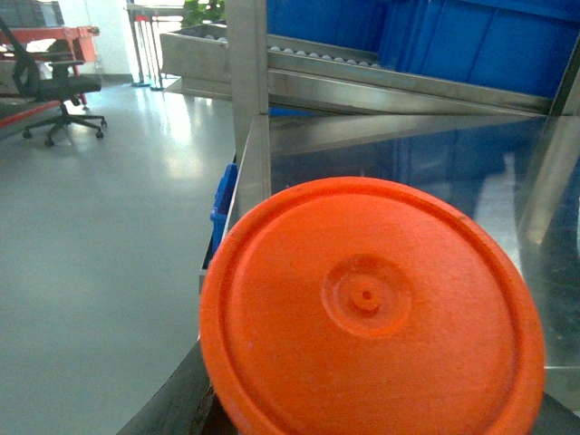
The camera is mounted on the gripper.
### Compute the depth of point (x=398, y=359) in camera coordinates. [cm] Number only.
6.2

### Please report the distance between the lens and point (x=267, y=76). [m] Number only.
0.649

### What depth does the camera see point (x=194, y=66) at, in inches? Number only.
26.3

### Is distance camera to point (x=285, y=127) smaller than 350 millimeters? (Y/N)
N

